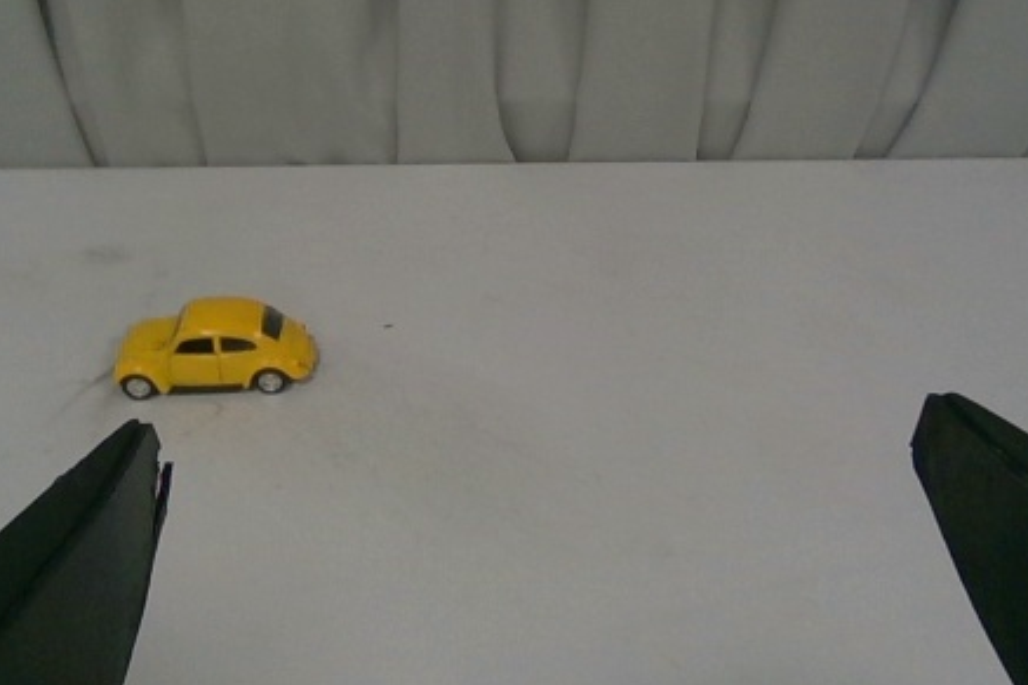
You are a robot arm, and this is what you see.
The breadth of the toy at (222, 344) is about 5 cm.
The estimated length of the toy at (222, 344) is 10 cm.
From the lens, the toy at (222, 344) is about 47 cm away.
